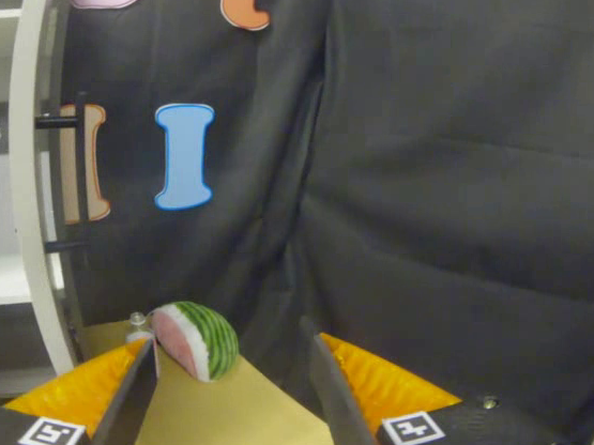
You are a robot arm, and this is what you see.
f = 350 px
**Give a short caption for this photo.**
Gripper approaching objects by a dark curtain

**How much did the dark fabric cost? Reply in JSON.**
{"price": null, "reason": "The photo doesn't show what the fabric cost, so I can't tell."}

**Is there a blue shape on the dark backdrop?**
Yes, a light blue shape is on the dark backdrop.

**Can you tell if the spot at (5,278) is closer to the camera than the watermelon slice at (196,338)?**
Yes

